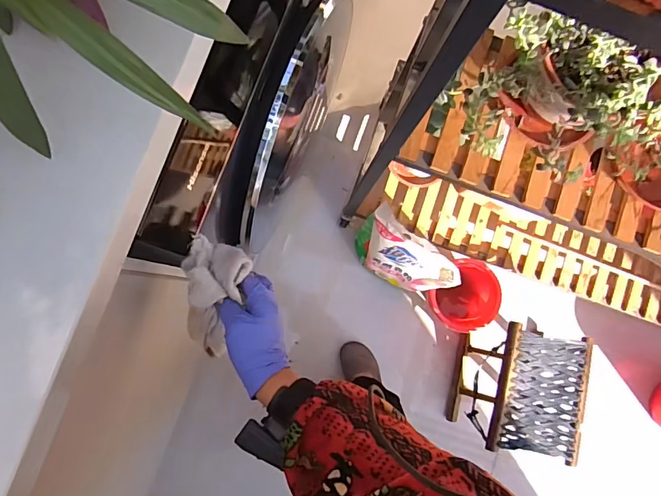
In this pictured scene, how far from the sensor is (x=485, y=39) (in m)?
0.696

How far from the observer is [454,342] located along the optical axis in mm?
1246

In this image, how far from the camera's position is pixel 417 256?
1.031 m

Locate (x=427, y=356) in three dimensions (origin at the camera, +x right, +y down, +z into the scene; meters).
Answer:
(0.284, 0.317, 1.275)

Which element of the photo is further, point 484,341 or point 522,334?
point 484,341

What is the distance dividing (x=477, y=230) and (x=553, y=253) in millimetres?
220

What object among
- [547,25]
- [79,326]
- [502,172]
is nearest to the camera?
[79,326]

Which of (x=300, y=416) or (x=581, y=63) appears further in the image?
(x=581, y=63)

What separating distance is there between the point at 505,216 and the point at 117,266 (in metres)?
1.026

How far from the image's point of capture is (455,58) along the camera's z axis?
1.297 ft

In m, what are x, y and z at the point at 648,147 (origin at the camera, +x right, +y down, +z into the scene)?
(0.500, -0.157, 0.681)

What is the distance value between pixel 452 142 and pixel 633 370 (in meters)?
1.165

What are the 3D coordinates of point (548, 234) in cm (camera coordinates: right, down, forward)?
(59.1, -3.8, 118.3)

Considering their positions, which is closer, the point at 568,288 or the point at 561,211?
the point at 561,211

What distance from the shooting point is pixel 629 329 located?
133.8cm

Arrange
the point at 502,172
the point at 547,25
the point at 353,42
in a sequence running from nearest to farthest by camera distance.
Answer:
1. the point at 547,25
2. the point at 502,172
3. the point at 353,42

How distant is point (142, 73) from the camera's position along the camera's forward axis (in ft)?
0.880

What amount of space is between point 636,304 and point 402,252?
701 mm

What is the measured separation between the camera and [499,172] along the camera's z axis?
2.223 ft

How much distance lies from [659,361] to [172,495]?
1524mm

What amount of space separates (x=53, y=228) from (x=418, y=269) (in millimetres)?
777

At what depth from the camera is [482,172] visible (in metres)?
0.681

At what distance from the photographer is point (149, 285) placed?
1.985ft
